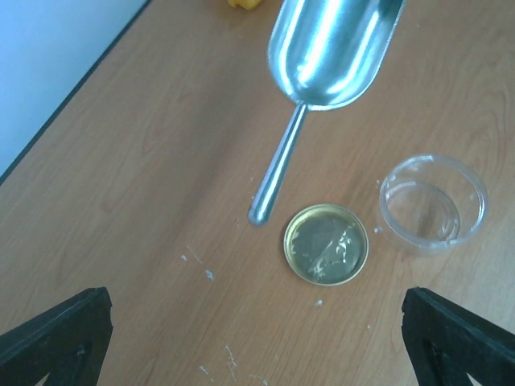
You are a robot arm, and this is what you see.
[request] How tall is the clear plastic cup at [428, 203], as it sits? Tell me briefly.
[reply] Its top is 0.056m up.
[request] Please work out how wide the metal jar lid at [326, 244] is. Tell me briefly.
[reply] I'd say 0.086m.
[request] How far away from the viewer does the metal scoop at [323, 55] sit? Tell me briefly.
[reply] Somewhere near 0.169m.
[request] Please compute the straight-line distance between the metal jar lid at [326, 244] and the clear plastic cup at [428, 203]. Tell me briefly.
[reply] It comes to 0.115m.
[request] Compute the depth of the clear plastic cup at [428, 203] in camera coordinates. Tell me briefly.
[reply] The depth is 0.325m.
